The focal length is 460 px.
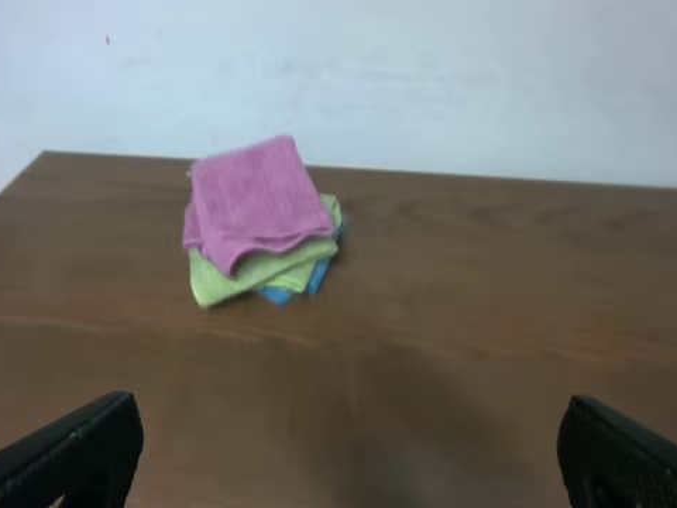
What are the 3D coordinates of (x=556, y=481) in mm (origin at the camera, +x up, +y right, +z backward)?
(-202, 193, -399)

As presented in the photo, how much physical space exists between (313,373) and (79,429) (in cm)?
41.2

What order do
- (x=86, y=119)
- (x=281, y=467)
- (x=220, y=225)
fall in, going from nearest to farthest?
(x=281, y=467) → (x=220, y=225) → (x=86, y=119)

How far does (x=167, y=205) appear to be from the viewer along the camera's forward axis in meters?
0.68

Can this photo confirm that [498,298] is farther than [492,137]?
No

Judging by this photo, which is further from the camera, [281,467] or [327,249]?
[327,249]

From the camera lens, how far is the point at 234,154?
0.55 m

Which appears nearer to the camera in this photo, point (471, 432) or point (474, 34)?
point (471, 432)

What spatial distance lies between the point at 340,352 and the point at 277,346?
0.228ft

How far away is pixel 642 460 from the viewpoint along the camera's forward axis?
6.8 cm

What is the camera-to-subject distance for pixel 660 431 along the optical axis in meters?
0.43

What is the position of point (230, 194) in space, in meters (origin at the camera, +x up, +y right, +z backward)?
(0.068, -0.122, -0.520)

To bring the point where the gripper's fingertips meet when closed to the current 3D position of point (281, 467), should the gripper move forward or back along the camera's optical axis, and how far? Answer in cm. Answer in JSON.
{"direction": "forward", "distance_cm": 31.3}

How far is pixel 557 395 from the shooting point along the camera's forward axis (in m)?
0.46

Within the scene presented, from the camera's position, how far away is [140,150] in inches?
31.68

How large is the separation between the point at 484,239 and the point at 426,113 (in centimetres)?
22.9

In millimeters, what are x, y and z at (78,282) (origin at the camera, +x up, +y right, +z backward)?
(-35, -318, -562)

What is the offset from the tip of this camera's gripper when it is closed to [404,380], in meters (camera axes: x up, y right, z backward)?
(-0.096, 0.067, -0.377)

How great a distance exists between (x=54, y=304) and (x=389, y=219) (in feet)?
1.43

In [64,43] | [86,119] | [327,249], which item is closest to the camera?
[327,249]

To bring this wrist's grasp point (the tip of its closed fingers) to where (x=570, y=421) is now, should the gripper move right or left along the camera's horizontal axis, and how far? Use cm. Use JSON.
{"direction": "right", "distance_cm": 4.6}

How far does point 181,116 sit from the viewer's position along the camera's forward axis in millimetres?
757

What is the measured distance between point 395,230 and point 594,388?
30.6 centimetres

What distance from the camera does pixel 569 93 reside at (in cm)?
67.7

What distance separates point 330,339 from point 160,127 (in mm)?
500

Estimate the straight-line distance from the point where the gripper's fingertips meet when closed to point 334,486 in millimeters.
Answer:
345

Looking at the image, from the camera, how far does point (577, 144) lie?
726 mm
